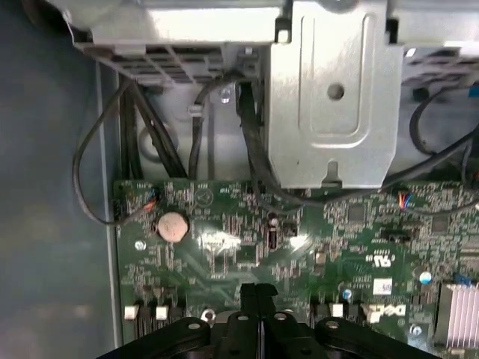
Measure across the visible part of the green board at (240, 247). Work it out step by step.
Actual size: about 23.6 cm
Opposite edges: (118, 228), (452, 280)
Size in the image = sqrt((452 - 118)^2 + (280 - 228)^2) = 338 px
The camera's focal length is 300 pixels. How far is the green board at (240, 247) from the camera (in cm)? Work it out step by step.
Depth = focal length * actual size / size in the image = 300 * 23.6 / 338 = 20.9 cm
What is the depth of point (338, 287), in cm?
20.8
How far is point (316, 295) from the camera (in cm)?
20.9
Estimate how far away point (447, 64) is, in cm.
13.8
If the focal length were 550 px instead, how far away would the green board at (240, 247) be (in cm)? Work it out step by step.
Depth = focal length * actual size / size in the image = 550 * 23.6 / 338 = 38.4 cm
